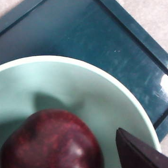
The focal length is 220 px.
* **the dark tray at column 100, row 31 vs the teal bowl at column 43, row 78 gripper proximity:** The teal bowl
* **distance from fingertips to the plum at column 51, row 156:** 1.9 cm
